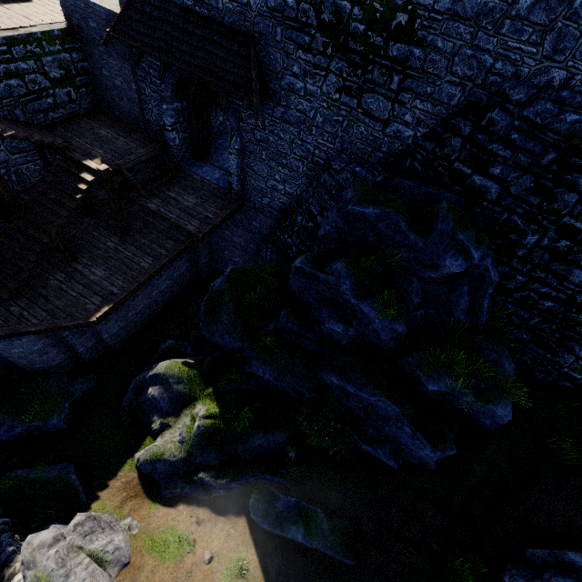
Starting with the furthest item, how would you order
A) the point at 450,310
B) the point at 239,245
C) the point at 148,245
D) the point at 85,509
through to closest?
1. the point at 239,245
2. the point at 148,245
3. the point at 85,509
4. the point at 450,310

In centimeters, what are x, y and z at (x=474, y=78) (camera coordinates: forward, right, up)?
(673, 424, 491)

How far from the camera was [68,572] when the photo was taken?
7422mm

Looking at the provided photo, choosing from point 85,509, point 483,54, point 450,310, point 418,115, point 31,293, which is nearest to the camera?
point 483,54

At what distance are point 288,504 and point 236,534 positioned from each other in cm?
233

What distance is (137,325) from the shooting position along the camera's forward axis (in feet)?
48.2

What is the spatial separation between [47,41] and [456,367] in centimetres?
1735

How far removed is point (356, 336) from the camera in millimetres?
8820

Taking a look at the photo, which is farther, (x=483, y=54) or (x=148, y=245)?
(x=148, y=245)

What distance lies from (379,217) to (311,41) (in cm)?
507

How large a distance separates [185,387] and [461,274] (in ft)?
32.5

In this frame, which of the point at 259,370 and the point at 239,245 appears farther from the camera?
the point at 239,245

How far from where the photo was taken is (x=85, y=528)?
28.5 ft

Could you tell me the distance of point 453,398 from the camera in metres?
8.12

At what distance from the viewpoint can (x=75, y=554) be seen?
26.0 ft

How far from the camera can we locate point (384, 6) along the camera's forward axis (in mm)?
6656

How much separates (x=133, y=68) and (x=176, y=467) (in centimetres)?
1497

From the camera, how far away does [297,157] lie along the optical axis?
10227 millimetres

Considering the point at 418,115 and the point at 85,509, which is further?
the point at 85,509

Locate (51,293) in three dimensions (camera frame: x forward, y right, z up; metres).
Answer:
(11.02, -9.07, -0.09)

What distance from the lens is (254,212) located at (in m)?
12.9

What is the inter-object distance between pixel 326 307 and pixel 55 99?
13.4m

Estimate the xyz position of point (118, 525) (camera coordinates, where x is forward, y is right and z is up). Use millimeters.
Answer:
(9547, -5654, -7682)
